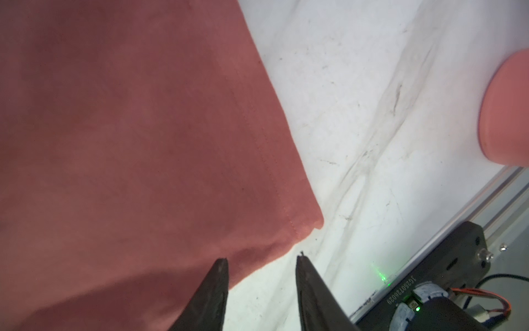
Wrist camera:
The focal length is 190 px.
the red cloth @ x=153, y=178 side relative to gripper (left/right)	left
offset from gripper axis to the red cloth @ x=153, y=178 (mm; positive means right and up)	-58, 37
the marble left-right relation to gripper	right
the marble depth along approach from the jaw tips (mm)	78
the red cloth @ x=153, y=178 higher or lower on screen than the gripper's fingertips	higher
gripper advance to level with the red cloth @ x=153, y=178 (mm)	22
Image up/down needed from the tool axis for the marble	up
